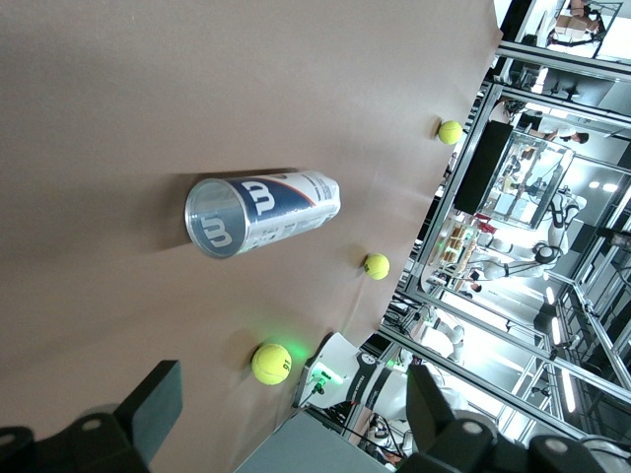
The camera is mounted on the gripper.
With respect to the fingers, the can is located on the left.
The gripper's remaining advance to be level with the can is twenty-one centimetres.
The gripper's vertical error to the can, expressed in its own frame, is seven centimetres up.
